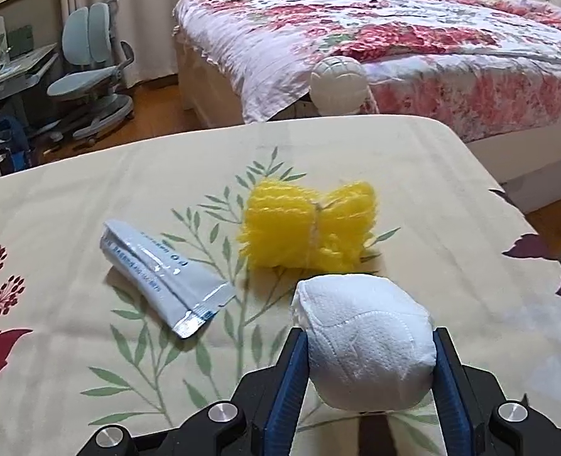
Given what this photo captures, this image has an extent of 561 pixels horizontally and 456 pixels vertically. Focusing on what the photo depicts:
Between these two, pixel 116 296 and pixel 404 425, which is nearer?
pixel 404 425

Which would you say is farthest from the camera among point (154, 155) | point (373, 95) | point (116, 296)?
point (373, 95)

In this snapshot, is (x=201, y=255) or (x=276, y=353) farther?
(x=201, y=255)

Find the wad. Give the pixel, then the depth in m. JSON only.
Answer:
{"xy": [366, 351], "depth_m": 0.103}

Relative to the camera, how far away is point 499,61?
719 mm

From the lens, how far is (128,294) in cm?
22.0

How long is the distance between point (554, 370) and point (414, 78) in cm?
60.9

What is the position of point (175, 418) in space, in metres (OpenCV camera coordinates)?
(-0.052, 0.084, 0.157)

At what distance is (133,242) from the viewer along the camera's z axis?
0.718ft

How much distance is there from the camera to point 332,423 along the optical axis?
149 millimetres

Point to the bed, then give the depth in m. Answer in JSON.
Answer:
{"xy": [401, 46], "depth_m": 0.650}

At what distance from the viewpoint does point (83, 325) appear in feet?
0.67

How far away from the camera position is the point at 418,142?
13.41 inches

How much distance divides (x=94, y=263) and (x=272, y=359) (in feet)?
0.49

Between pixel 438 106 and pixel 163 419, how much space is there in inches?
28.62

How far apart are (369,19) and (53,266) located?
0.85 meters

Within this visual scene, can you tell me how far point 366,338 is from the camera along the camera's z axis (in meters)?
0.10

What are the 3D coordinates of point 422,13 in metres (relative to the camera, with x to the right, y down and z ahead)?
(0.404, -0.680, 1.021)

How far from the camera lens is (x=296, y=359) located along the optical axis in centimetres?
10.2

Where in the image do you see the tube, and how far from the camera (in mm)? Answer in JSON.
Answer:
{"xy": [162, 276], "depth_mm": 206}
